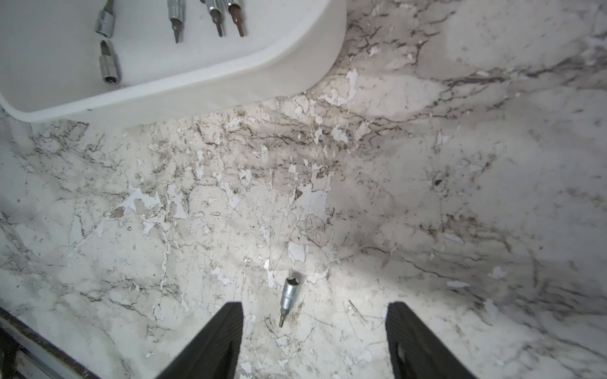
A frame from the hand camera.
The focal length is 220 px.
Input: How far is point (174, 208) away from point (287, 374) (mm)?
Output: 151 mm
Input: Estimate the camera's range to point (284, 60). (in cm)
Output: 9.8 cm
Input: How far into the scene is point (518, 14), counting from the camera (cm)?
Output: 12.0 cm
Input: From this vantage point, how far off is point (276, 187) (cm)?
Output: 16.4 cm
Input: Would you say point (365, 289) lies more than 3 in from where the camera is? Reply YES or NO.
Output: YES
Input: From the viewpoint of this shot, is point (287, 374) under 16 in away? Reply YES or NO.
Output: YES
